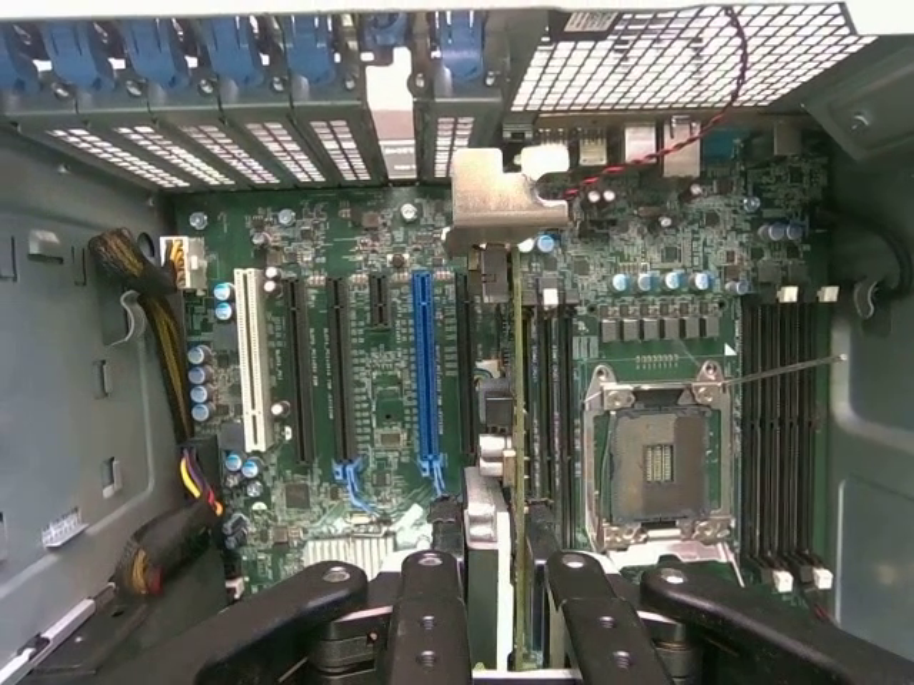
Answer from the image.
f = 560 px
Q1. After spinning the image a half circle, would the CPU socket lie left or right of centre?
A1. left

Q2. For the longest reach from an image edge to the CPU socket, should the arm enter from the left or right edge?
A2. left

